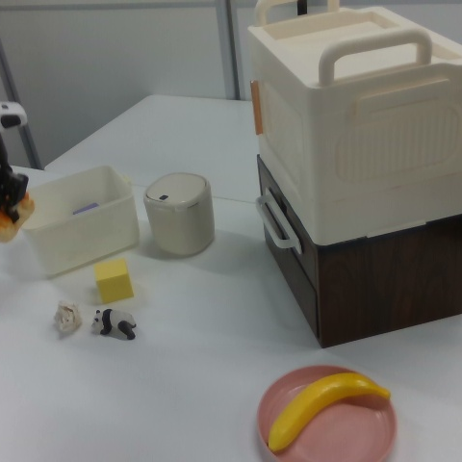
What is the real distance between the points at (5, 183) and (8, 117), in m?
0.123
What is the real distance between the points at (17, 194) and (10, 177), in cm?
3.3
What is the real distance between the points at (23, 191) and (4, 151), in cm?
7.9
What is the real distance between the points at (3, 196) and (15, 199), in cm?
2.4
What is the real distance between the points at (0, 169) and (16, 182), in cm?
3.6
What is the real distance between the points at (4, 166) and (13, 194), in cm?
5.3
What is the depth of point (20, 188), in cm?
104.7
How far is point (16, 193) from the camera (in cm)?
104.9
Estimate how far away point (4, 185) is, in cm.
105.2
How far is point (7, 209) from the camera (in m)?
1.083
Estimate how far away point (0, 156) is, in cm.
102.2
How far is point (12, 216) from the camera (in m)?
1.095
